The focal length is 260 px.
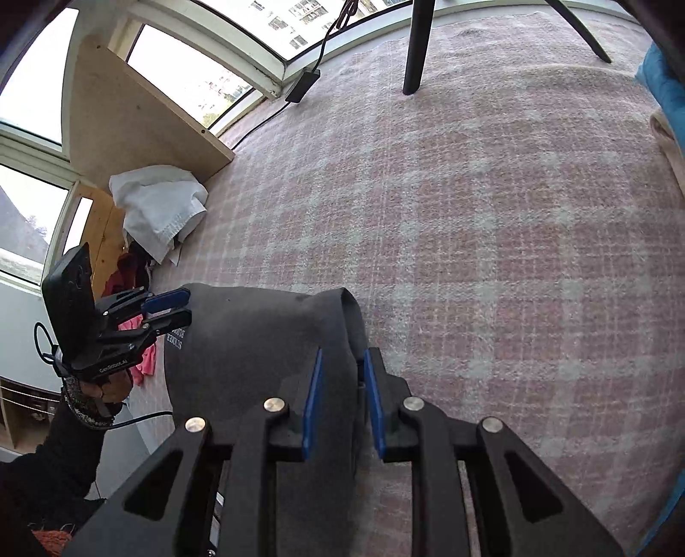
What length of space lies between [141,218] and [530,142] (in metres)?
0.542

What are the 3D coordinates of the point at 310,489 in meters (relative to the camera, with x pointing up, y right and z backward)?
(-0.125, -0.020, -0.126)

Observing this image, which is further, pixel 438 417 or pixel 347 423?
pixel 347 423

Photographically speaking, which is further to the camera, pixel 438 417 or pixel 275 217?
pixel 275 217

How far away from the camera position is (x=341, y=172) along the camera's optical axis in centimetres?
20.4

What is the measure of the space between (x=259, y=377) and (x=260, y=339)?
0.086 feet

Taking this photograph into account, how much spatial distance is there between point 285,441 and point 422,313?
101mm

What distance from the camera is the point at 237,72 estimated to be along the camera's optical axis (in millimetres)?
283

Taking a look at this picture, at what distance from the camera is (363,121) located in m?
0.204

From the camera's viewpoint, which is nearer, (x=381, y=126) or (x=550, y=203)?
(x=550, y=203)

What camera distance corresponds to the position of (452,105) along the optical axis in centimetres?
15.2

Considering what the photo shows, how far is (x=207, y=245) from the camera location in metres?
0.332

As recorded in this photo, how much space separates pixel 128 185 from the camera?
349 millimetres

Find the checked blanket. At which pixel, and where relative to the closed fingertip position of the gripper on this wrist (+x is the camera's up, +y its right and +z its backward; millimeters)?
[492, 214], offset (76, 82, 4)

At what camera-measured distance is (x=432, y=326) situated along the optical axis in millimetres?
134

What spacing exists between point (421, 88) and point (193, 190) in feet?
1.176

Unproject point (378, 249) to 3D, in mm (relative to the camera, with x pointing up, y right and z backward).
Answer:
(23, 23, -166)

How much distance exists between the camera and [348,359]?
0.133 meters
